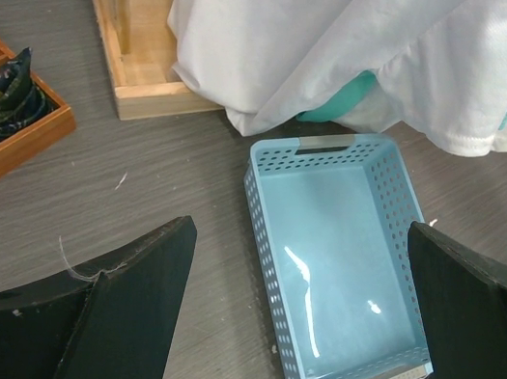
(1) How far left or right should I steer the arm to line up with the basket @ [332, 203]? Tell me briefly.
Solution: Close to 3.8 centimetres right.
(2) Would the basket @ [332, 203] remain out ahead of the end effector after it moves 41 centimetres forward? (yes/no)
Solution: no
